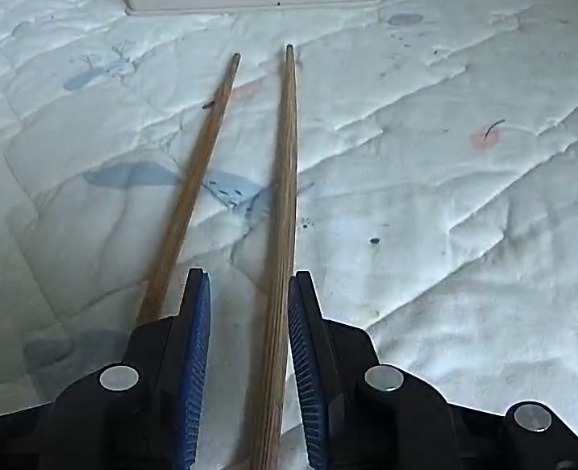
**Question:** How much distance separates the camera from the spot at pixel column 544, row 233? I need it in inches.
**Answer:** Looks like 7 in.

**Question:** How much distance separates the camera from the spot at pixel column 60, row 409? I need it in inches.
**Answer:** Looks like 3 in.

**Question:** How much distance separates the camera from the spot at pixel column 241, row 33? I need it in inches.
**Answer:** Looks like 12 in.

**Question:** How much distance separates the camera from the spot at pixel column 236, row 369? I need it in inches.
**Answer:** Looks like 6 in.

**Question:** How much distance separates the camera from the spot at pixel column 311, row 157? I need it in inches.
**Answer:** Looks like 8 in.

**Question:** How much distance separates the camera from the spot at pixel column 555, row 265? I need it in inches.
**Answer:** Looks like 6 in.

